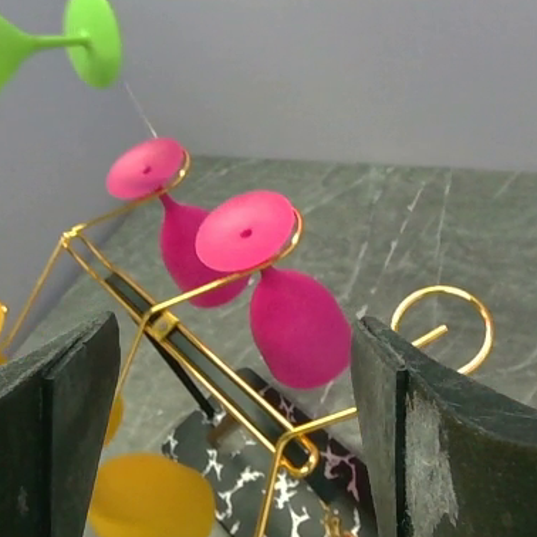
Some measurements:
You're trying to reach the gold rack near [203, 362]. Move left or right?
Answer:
That's left.
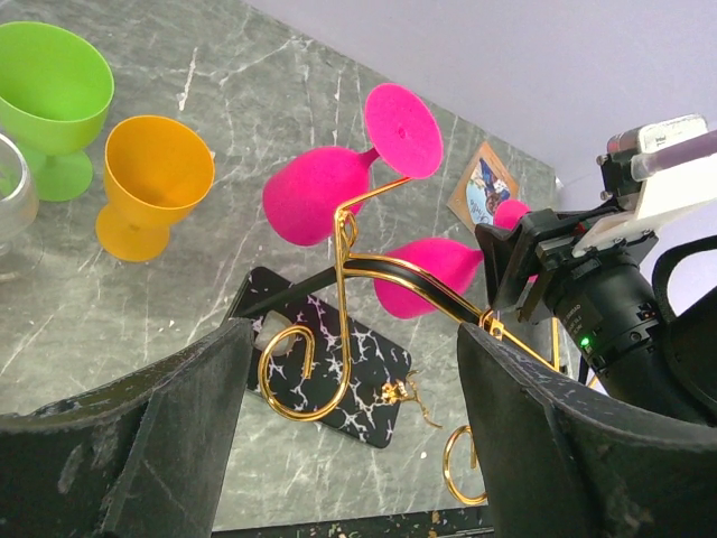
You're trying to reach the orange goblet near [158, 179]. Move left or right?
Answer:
That's left.
